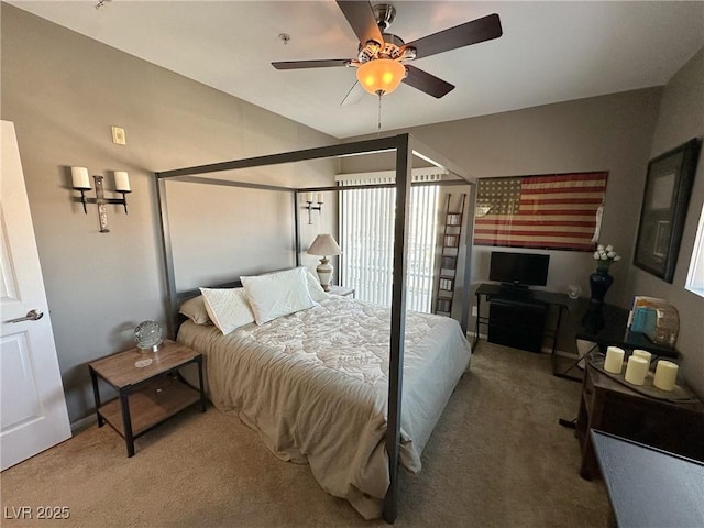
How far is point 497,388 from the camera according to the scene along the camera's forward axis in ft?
8.50

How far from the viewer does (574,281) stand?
10.1ft

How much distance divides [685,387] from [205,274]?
3.57m

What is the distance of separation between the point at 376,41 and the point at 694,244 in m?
2.25

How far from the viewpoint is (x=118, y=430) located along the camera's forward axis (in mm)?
1852

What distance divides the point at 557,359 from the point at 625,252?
1278 mm

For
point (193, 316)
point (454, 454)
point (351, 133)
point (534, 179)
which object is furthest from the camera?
point (351, 133)

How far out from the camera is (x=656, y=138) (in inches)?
100

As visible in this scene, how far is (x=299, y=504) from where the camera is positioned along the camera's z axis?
152 centimetres

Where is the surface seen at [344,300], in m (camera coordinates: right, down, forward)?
(-0.08, 0.41, 3.15)

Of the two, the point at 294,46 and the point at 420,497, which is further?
the point at 294,46

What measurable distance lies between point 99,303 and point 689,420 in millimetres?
3644

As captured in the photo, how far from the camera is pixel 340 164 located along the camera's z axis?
14.6 feet

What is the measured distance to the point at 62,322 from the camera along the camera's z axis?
6.39 ft

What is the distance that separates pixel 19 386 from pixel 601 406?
11.2ft

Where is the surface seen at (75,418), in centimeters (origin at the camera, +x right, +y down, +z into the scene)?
(-198, 111, 204)

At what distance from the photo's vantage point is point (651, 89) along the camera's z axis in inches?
100

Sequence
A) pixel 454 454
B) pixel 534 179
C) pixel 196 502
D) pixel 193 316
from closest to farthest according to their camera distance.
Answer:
pixel 196 502, pixel 454 454, pixel 193 316, pixel 534 179

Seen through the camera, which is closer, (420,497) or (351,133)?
(420,497)

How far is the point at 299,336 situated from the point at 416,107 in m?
2.65

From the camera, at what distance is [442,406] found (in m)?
2.08

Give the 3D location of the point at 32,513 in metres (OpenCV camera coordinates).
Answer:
(-1.64, 1.28, 1.46)

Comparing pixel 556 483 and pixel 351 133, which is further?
pixel 351 133
